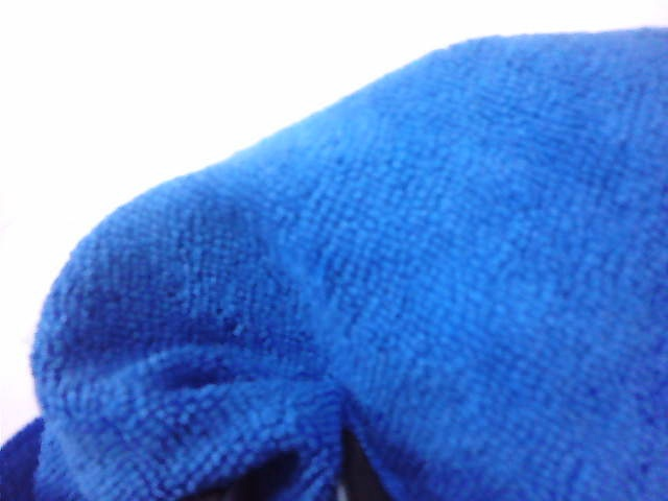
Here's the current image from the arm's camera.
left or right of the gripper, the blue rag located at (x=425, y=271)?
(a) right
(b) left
(a) right
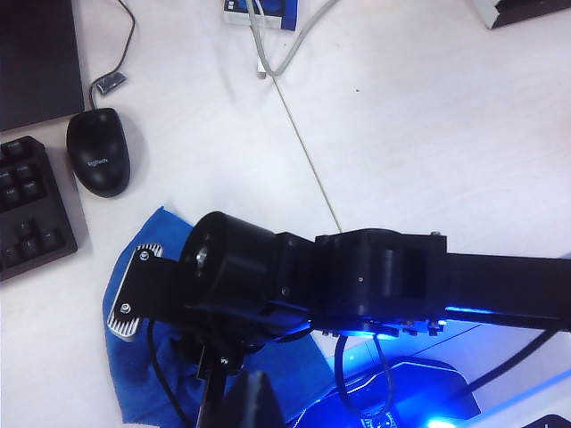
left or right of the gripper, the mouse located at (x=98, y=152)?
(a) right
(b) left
(b) left
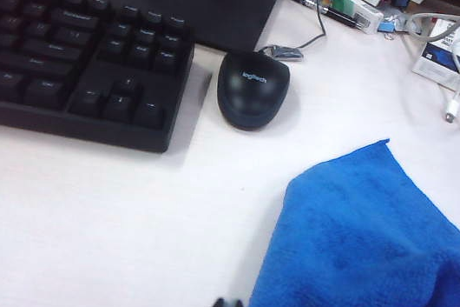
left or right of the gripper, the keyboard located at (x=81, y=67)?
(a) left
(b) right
(a) left
